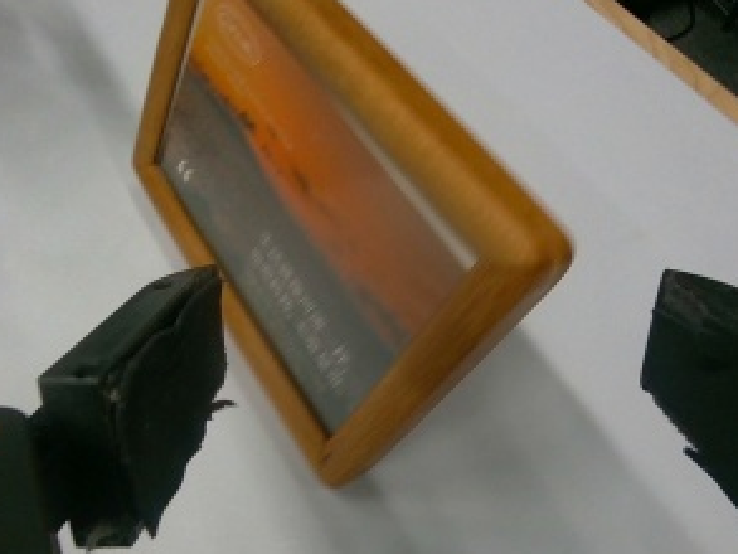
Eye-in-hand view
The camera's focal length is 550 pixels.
Question: Tell which is farther away: point x=273, y=243 or point x=527, y=237.
Answer: point x=273, y=243

Question: What's the camera depth reading for point x=515, y=459?
Answer: 8.3 inches

Question: Point x=416, y=51 is how far from the camera?
Answer: 13.2 inches

Question: Quick sanity check: point x=595, y=376 more than 5 inches out from the camera? True or false?
Answer: true

Question: State how much farther from the camera point x=557, y=532 is than point x=426, y=182.
Answer: 2.7 inches

Question: Measure the straight-line distance from point x=515, y=459 to point x=595, y=376.
Answer: 2.2 inches

Question: What distance is there between point x=416, y=51 and point x=527, y=237?
Answer: 10.0 inches

